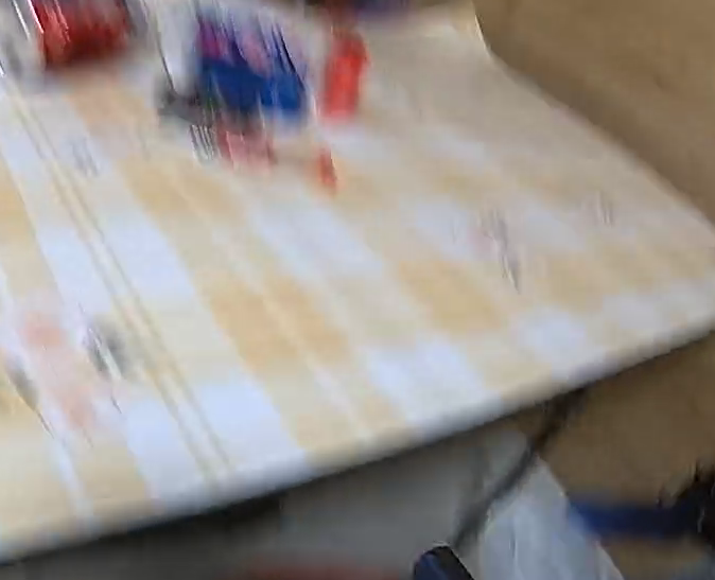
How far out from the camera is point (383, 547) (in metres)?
0.798

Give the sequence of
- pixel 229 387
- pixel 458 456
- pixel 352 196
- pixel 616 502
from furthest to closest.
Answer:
1. pixel 458 456
2. pixel 352 196
3. pixel 616 502
4. pixel 229 387

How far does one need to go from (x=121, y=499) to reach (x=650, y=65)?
0.882m

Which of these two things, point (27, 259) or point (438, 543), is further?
point (438, 543)

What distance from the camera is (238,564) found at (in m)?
0.702

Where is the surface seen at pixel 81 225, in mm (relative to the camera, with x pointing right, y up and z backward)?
(-123, 31, -275)

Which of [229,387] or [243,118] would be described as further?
[243,118]

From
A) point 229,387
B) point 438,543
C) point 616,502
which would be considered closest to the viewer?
point 229,387

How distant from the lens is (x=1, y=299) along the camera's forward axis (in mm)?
222

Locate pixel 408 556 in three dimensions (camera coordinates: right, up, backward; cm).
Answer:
(8.1, -33.6, -80.0)

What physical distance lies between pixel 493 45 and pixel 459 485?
26.47 inches

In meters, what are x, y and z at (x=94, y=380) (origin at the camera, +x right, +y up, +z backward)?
(-0.089, -0.031, -0.209)

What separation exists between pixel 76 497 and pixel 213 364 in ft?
0.256

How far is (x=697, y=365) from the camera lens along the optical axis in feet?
2.639

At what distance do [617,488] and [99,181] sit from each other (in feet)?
2.873

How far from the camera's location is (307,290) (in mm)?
294

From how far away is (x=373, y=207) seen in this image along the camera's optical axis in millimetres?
382

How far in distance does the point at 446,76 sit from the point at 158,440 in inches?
24.50

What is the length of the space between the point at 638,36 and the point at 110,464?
0.891m

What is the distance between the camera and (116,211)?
293 mm

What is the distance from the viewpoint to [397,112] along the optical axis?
0.543 m

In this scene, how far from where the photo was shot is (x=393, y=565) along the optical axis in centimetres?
78.0

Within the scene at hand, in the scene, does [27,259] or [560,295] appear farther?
[560,295]
